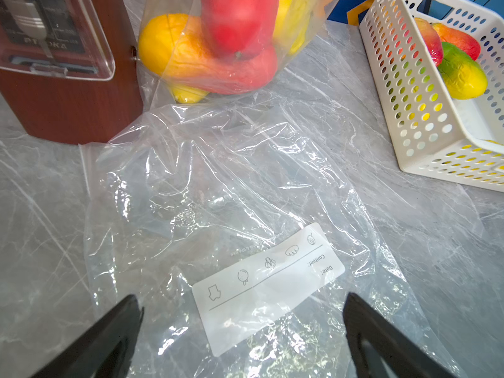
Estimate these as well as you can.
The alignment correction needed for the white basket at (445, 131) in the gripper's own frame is 22.3 cm right and 3.2 cm up.
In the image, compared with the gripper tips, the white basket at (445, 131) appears higher.
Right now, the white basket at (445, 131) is 28.3 cm from the gripper tips.
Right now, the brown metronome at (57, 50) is 18.5 cm from the gripper tips.
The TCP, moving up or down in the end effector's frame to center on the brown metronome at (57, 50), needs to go 9.9 cm up.
